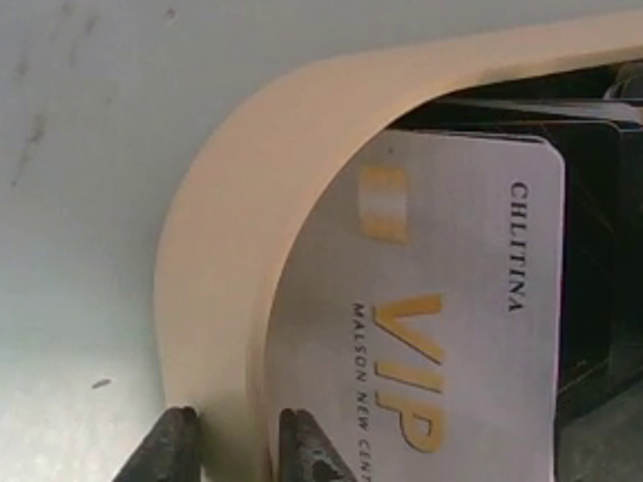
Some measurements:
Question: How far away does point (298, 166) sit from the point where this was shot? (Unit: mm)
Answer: 132mm

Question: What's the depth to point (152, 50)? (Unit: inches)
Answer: 6.0in

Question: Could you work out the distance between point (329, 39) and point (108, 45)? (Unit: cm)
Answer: 4.0cm

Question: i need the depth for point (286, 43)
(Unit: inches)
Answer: 6.5in

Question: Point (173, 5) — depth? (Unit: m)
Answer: 0.153m

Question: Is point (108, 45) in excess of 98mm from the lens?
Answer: yep

